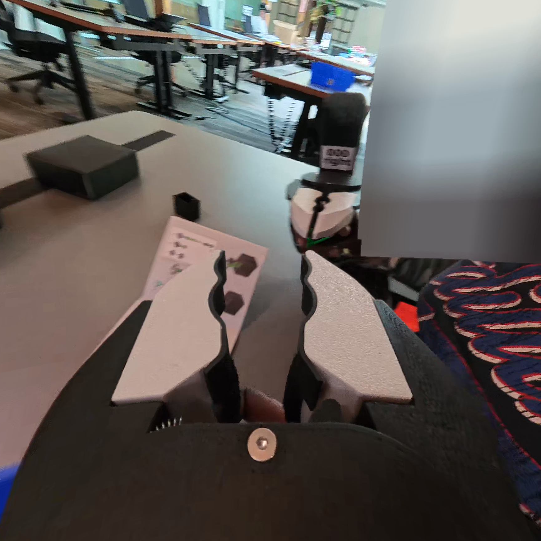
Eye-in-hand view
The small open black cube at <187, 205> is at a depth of 39.4 centimetres.
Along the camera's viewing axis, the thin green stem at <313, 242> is 21.7 centimetres out.
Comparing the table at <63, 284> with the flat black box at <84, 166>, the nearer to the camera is the table.
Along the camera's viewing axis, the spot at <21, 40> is 214.1 centimetres out.
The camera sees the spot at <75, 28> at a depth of 171.2 centimetres.
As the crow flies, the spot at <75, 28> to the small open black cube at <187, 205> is 238.0 centimetres.
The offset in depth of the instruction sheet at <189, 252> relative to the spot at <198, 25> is -331.7 centimetres.
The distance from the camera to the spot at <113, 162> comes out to 40.8 centimetres.
